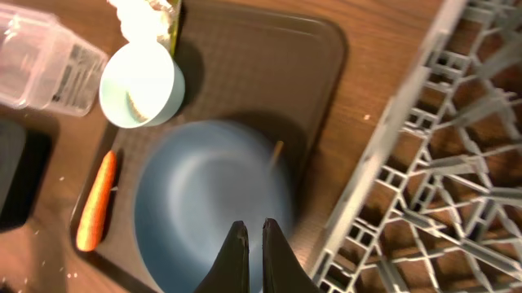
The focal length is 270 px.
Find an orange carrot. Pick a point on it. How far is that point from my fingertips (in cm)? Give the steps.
Where the fingertips would meet: pixel (257, 242), depth ≈ 9.5 cm
Orange carrot: pixel (95, 210), depth ≈ 36.8 cm
Forward = object depth - fingertip depth = 36.8 - 9.5 = 27.3 cm
Right of the fingertips ≈ -22.9 cm
Down from the fingertips ≈ 5.7 cm
Straight-line distance = √(forward² + right² + down²) = √(27.3² + (-22.9)² + 5.7²) = 36.1 cm
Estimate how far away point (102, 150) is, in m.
0.401
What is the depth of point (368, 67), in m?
0.305
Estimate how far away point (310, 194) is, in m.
0.305
